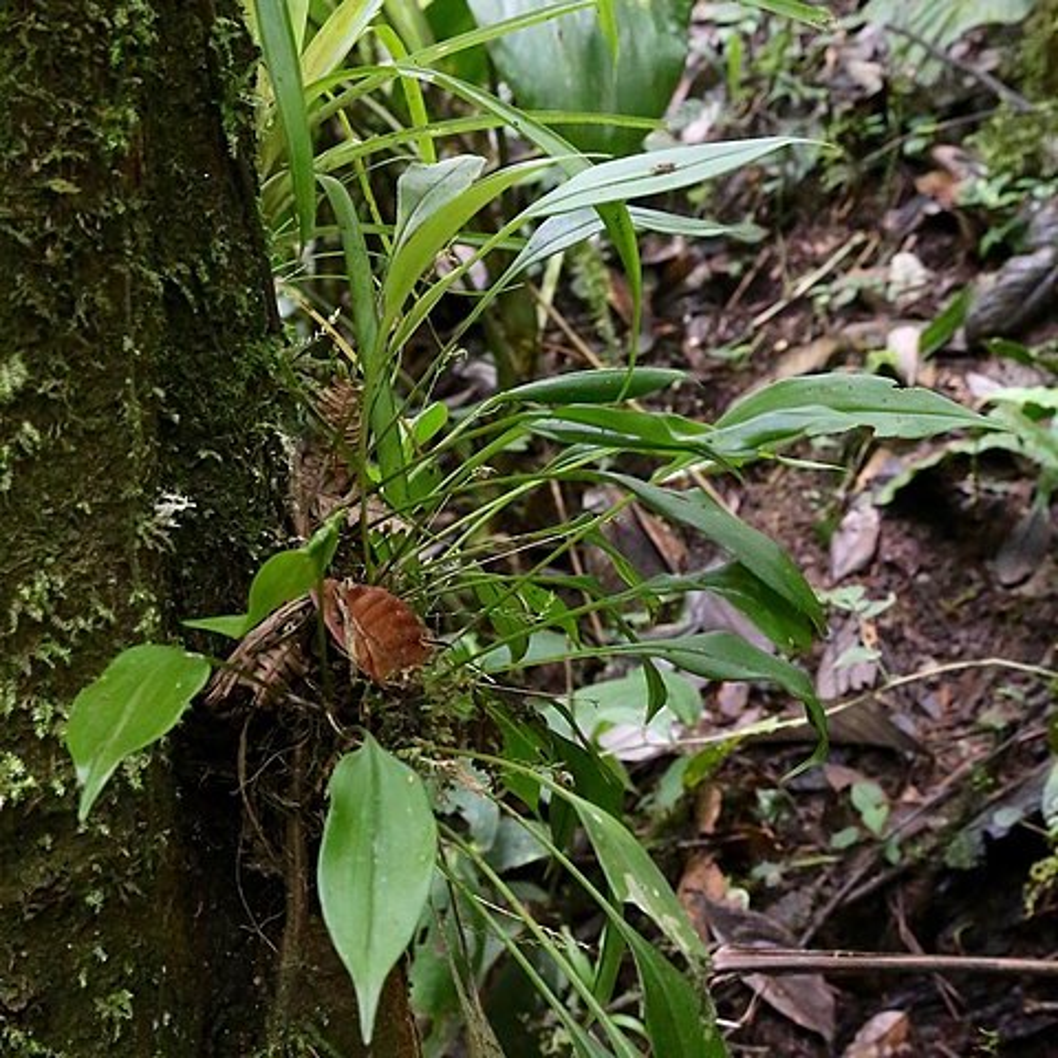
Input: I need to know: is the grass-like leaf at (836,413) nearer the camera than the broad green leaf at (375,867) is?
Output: no
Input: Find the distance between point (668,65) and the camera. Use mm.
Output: about 1338 mm
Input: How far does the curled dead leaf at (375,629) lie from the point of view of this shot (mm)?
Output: about 895 mm
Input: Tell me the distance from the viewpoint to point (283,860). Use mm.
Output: about 919 mm
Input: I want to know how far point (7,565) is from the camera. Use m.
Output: about 0.844 m
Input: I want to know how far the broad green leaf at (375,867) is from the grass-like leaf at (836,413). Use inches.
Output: about 13.7 in
